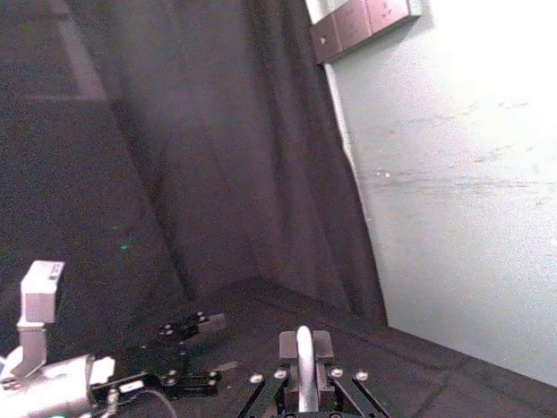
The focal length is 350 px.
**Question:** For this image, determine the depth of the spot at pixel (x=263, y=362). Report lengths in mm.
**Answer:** 537

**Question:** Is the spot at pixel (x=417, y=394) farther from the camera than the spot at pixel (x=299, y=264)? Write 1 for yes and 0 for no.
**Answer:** 0

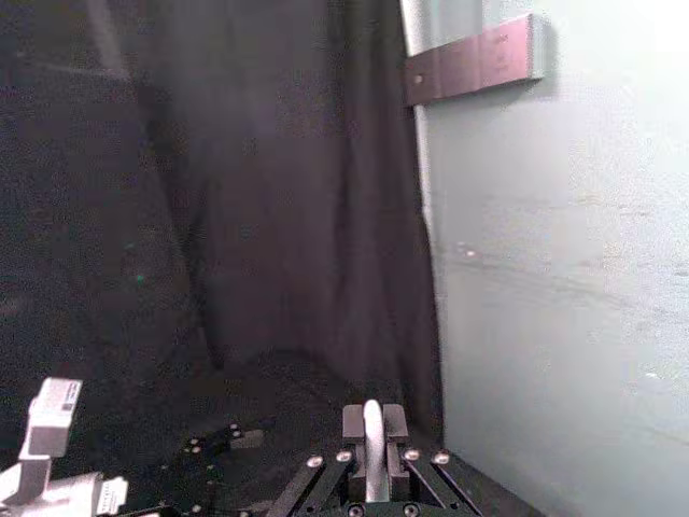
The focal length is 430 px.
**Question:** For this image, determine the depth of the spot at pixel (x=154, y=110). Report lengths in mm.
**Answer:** 723

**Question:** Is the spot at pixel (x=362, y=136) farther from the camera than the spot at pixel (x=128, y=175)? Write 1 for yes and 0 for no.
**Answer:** 1

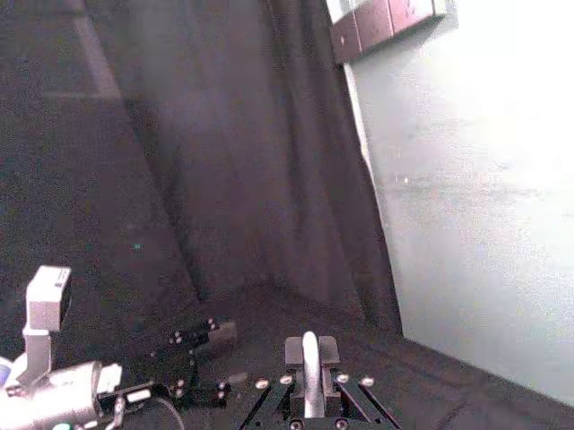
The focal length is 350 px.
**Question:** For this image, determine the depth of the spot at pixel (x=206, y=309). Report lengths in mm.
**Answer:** 822

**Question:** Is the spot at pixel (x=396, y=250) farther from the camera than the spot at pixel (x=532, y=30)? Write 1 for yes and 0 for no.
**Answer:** 1

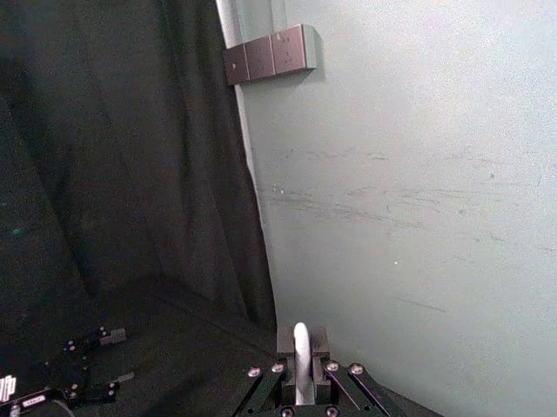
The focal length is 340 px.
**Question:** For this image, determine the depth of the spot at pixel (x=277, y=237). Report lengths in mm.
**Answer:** 1024

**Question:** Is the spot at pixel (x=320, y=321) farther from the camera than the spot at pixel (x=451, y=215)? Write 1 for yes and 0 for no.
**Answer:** 1

